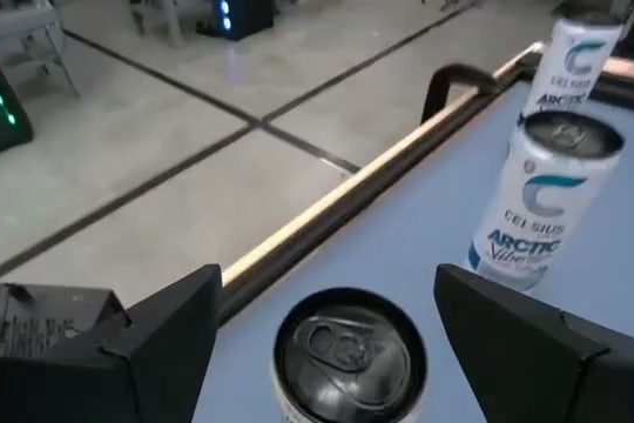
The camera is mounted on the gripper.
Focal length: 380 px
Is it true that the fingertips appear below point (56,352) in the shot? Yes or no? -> no
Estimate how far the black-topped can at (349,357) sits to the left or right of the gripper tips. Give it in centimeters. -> 1.0 right
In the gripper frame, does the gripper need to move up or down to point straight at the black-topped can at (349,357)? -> down
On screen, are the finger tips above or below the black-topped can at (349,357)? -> above
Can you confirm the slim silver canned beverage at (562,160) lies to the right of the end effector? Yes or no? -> yes
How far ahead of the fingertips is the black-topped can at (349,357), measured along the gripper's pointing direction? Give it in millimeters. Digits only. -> 17
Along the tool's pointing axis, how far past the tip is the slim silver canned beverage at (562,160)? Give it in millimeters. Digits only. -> 123
